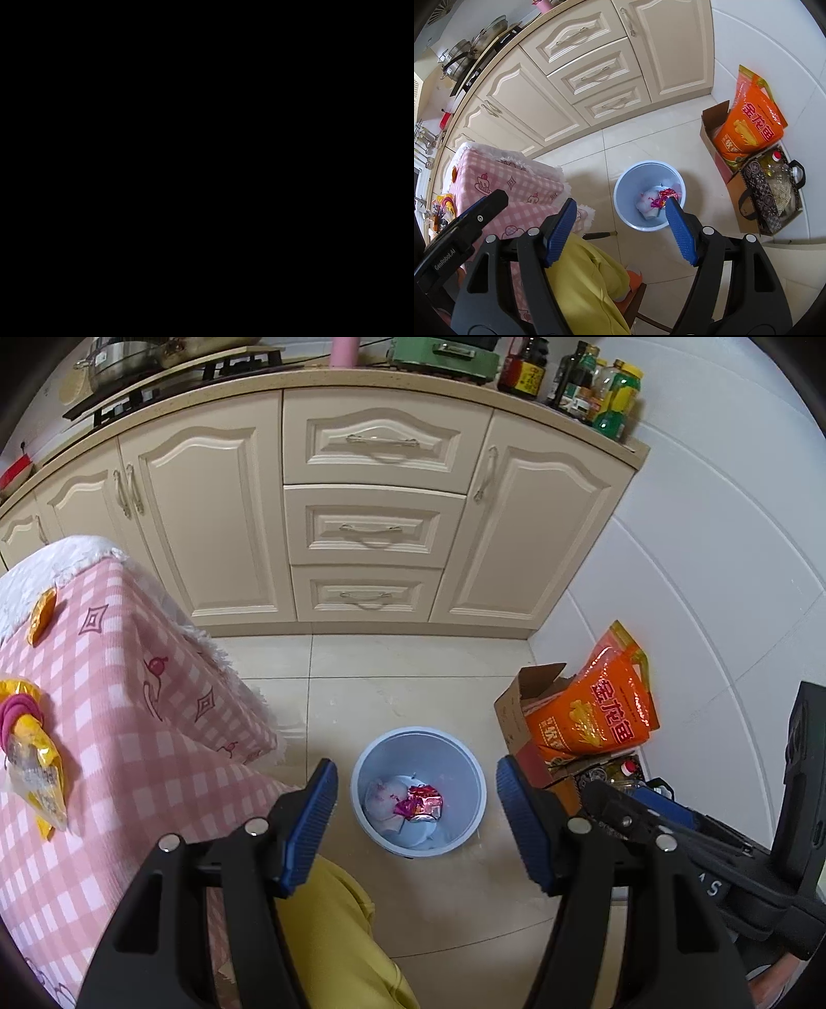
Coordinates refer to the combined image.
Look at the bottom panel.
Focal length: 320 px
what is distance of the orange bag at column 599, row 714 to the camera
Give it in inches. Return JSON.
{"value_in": 27.0}
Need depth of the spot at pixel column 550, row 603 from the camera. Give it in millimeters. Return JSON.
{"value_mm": 969}
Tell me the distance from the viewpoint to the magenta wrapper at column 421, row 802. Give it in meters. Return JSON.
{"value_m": 0.736}
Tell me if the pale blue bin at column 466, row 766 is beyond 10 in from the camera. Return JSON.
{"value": true}
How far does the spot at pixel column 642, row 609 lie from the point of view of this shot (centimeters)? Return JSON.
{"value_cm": 61.6}
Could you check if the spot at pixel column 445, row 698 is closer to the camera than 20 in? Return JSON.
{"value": false}
